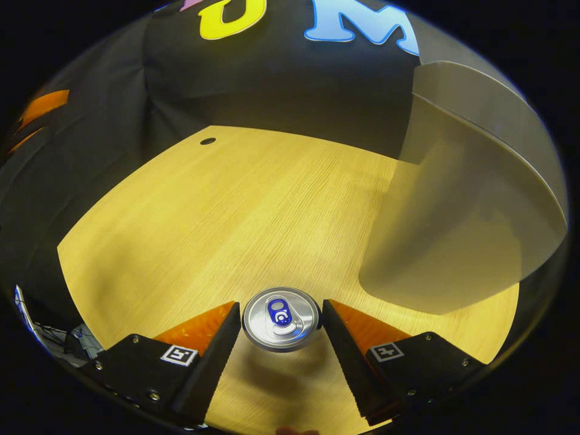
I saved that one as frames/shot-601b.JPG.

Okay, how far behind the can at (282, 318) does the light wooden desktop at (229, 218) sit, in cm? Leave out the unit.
20.5
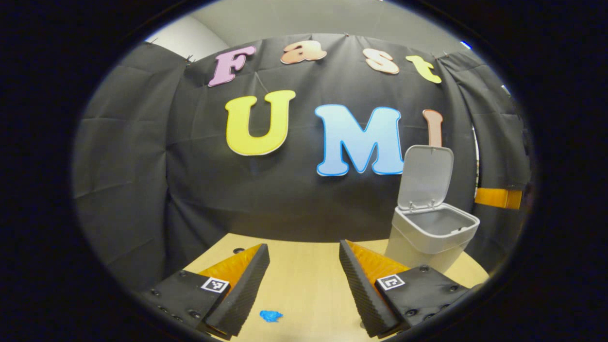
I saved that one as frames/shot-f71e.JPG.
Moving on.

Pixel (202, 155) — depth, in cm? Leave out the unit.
68.7
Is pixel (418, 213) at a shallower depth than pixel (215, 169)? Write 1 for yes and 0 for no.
1
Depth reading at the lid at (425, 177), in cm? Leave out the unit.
37.6
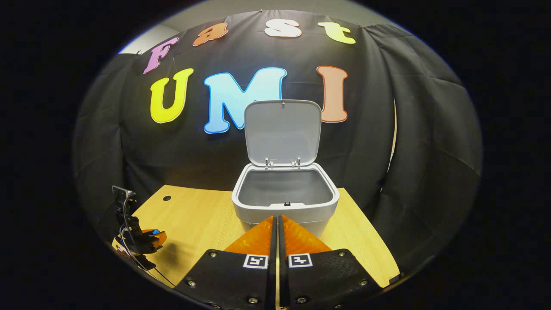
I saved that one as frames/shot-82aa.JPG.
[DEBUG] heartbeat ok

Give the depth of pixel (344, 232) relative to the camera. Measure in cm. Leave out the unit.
37.7
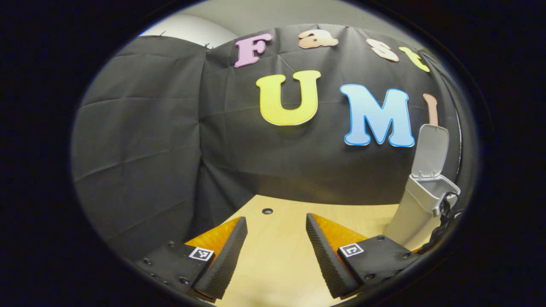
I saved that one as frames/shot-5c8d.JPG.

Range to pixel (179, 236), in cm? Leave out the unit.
67.6
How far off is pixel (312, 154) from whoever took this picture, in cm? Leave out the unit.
66.3
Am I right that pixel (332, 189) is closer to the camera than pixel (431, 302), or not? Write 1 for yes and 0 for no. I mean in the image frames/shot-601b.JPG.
0
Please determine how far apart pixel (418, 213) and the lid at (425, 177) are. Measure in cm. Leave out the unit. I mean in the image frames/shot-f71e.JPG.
13.5
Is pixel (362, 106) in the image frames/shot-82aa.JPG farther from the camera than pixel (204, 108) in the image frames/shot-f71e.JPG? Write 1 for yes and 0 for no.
0
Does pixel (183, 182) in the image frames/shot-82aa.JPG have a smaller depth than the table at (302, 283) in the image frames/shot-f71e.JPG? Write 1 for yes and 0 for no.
0
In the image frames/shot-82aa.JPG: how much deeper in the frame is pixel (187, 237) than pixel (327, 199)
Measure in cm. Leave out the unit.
8.4
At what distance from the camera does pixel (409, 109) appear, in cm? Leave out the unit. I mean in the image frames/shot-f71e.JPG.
62.7
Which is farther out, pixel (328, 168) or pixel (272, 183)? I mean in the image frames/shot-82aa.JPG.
pixel (328, 168)
